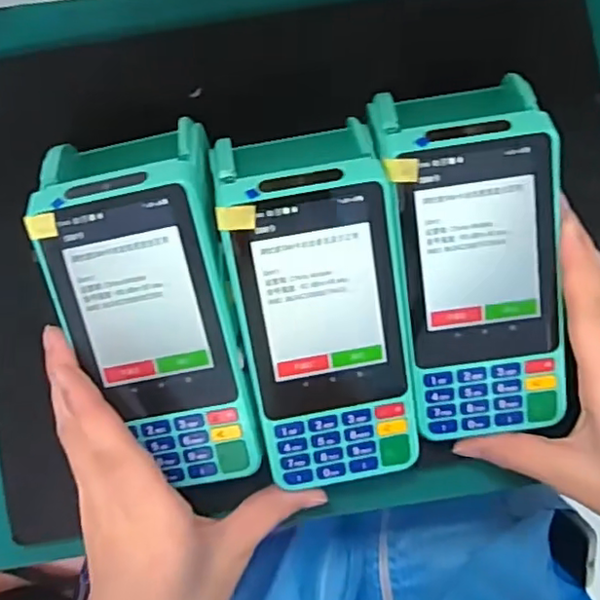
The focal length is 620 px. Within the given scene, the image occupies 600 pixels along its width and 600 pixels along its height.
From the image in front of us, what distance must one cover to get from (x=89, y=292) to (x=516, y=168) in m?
0.20

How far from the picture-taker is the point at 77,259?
274mm

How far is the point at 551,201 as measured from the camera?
0.28 metres

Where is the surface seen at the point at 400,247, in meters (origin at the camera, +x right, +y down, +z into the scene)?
(0.045, -0.023, 0.281)

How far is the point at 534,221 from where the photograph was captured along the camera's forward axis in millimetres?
279

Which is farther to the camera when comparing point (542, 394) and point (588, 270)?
point (542, 394)

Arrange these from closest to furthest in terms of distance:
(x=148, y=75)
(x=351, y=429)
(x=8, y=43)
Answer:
(x=351, y=429) → (x=148, y=75) → (x=8, y=43)

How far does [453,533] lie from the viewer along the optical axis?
0.47m

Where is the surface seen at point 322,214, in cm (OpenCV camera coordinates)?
(1.0, -3.7, 27.1)

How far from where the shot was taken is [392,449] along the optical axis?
0.30 m

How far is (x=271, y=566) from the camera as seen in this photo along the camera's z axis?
0.41 metres

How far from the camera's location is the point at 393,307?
284mm

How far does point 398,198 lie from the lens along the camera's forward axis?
10.85 inches

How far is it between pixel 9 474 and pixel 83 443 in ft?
0.29

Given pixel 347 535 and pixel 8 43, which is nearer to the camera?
pixel 8 43

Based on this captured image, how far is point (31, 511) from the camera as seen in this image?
32.8 centimetres

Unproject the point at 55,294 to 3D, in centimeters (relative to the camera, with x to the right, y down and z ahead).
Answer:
(-10.8, -0.2, 27.6)

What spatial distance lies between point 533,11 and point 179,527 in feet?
1.07

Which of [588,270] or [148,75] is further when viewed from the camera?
[148,75]

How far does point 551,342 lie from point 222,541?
0.18 m

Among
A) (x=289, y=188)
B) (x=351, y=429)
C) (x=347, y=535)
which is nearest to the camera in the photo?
(x=289, y=188)

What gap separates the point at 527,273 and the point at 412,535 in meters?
0.27

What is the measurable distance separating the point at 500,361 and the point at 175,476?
0.16 meters
